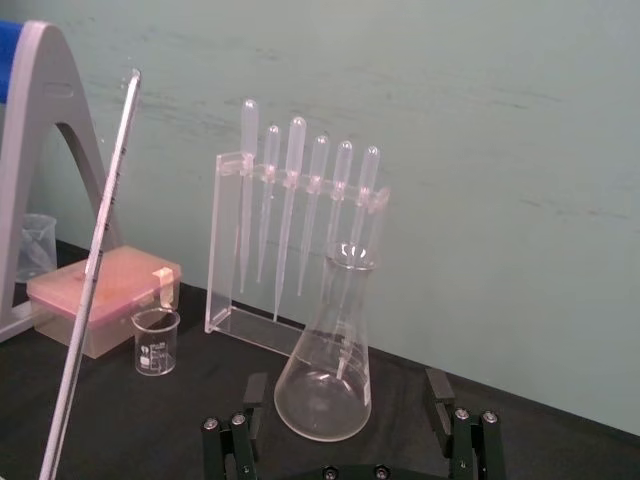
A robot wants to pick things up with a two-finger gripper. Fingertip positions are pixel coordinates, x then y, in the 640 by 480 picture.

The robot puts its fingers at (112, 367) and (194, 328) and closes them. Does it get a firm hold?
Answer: Yes

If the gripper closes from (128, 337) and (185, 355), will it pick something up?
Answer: Yes

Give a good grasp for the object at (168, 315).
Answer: [[120, 349], [190, 343]]

